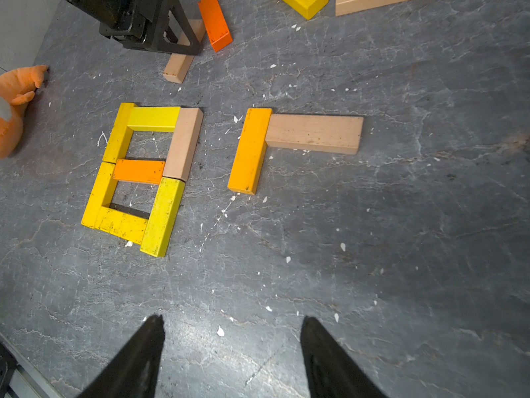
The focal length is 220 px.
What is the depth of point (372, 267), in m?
0.193
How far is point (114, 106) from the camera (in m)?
0.379
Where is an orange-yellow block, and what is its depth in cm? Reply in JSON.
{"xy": [143, 171], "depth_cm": 29.9}
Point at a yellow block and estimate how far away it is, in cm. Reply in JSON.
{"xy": [163, 213], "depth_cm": 27.1}
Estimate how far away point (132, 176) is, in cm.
30.5
